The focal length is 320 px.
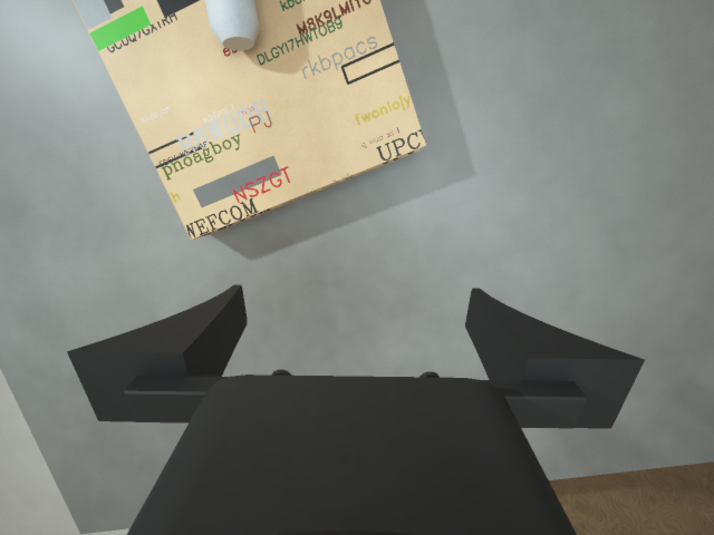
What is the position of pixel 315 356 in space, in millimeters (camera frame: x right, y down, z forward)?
(-31, 65, 238)

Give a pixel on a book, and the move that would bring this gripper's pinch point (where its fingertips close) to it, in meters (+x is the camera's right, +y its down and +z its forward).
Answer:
(256,100), offset (-0.055, -0.105, 0.056)

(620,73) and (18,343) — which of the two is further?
(18,343)

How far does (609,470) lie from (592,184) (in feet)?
0.716

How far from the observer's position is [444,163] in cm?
20.3

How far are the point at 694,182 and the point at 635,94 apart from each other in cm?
6.7

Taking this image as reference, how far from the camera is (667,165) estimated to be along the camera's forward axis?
198 mm

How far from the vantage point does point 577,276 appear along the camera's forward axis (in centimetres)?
21.6

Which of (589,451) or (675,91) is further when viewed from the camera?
(589,451)

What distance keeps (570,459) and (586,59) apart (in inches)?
10.86

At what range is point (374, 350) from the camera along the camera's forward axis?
0.235 meters

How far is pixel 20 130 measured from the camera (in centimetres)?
21.1

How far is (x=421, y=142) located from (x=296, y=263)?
111 mm

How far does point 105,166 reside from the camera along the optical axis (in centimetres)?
21.3

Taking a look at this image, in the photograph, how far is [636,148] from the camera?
0.644 ft

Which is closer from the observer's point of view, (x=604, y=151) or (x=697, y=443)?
(x=604, y=151)

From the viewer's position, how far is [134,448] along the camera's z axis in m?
0.265

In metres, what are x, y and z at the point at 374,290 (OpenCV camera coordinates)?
(0.012, 0.016, 0.224)
